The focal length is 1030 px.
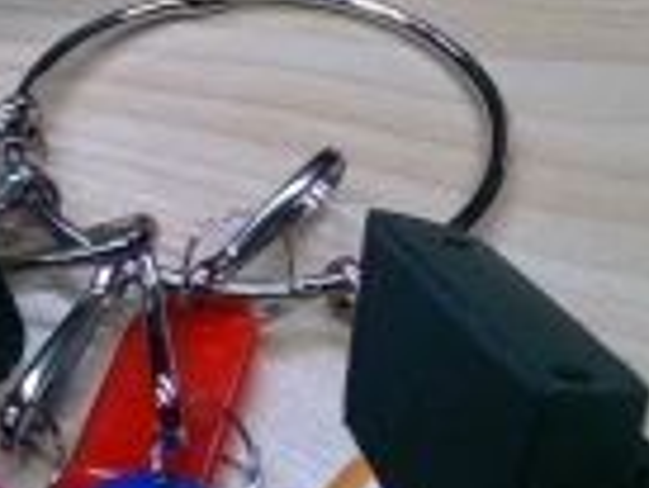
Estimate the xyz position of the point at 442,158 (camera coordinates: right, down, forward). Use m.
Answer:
(0.019, -0.015, 0.191)

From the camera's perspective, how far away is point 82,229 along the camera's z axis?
0.579ft

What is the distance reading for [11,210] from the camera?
16.8 centimetres

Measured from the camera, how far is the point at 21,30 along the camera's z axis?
0.21 m

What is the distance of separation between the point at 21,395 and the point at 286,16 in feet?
0.35

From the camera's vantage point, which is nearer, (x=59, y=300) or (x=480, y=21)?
(x=59, y=300)

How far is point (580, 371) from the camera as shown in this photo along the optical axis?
0.266 feet

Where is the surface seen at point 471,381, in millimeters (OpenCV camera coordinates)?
(11, 11, 86)

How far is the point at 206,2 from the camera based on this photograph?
8.36 inches

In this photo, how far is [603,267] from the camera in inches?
6.96

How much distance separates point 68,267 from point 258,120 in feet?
0.17

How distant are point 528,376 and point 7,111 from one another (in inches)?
5.05

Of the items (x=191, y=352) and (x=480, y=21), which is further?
(x=480, y=21)

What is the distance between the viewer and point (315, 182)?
0.551ft

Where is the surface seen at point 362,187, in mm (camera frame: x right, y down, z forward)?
(6, -10, 186)

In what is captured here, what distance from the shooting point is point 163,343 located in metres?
0.14

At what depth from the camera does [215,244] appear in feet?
0.53

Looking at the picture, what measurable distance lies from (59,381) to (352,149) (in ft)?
0.24

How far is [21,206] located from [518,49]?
0.10m
